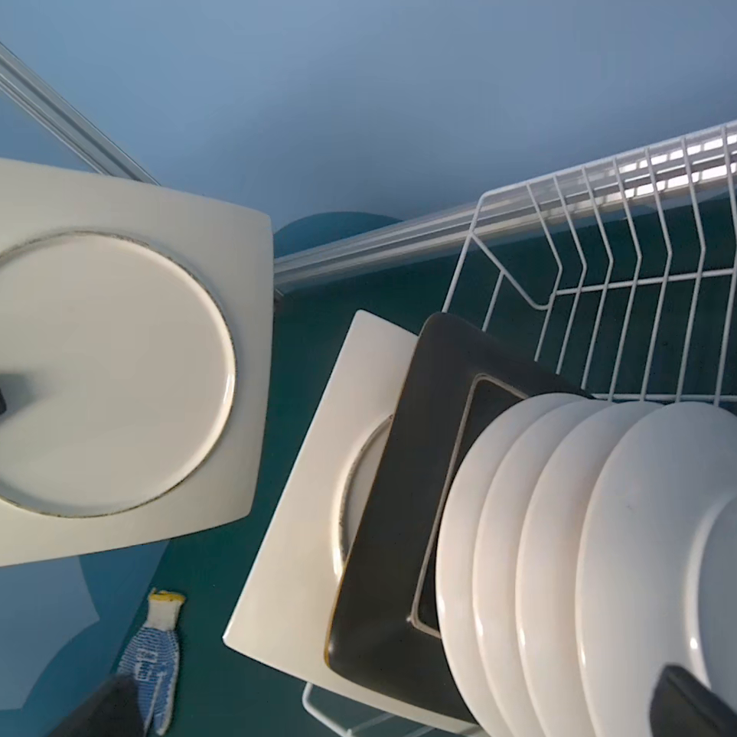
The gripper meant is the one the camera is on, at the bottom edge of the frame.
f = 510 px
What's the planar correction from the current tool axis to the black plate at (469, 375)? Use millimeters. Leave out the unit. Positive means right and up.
(54, -36)

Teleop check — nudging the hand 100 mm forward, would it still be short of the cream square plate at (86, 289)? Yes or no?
yes

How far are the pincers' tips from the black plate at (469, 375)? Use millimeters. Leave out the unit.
226

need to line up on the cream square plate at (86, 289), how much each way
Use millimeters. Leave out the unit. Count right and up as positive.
(-163, 11)

